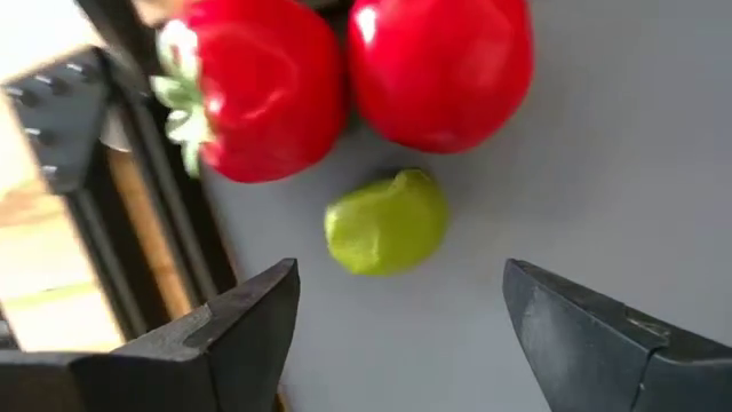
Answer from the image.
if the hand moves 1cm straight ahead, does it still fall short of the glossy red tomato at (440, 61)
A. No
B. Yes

B

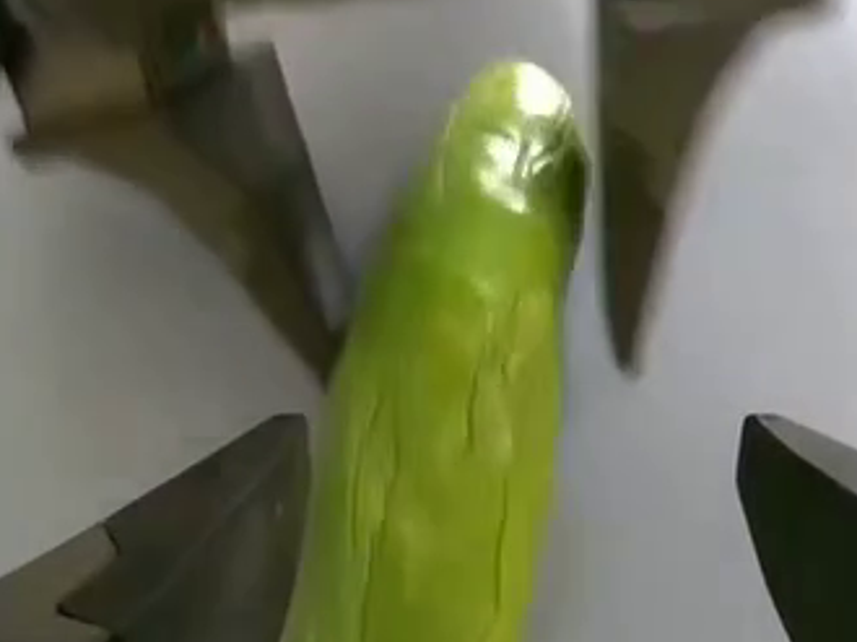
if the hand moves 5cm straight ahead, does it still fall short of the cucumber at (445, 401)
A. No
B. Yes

A

